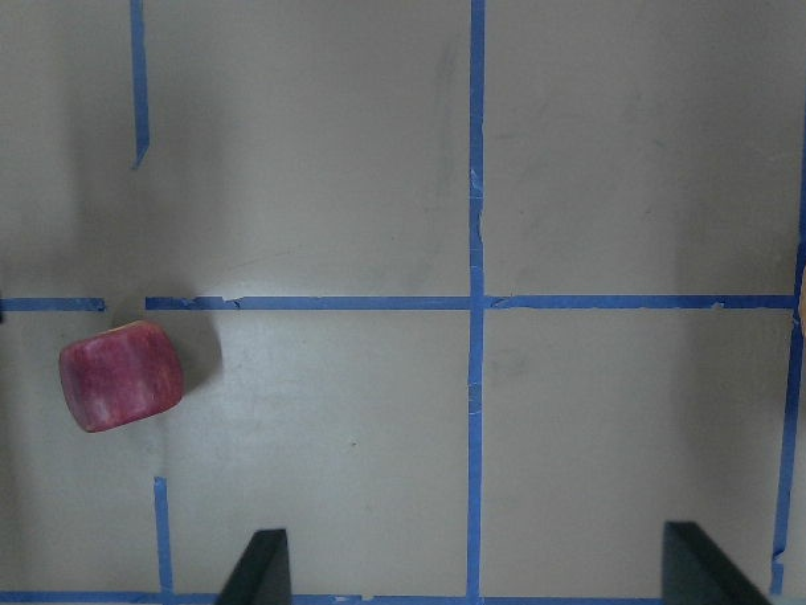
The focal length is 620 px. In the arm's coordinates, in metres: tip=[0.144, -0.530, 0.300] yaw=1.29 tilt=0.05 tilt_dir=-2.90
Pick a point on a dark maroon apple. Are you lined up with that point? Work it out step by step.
Dark maroon apple: pixel (122, 373)
Where the gripper would land: (455, 369)
Gap right in the image ≈ -0.217 m
Gap up in the image ≈ 0.011 m
Image right, in the arm's axes = (cos(yaw), sin(yaw)) = (cos(1.29), sin(1.29)) = (0.277, 0.961)
Image up, in the arm's axes = (-sin(yaw), cos(yaw)) = (-0.961, 0.277)
Move = gap right × image right + gap up × image up = -0.217 × (0.277, 0.961) + 0.011 × (-0.961, 0.277) = (-0.071, -0.205) m
Target = tip + move = (0.144, -0.530) + (-0.071, -0.205) = (0.073, -0.735) m
Length of the move = √((-0.071)² + (-0.205)²) = 0.217 m
Lined up (within 0.02 m)? 0.217 ≥ 0.02, so no
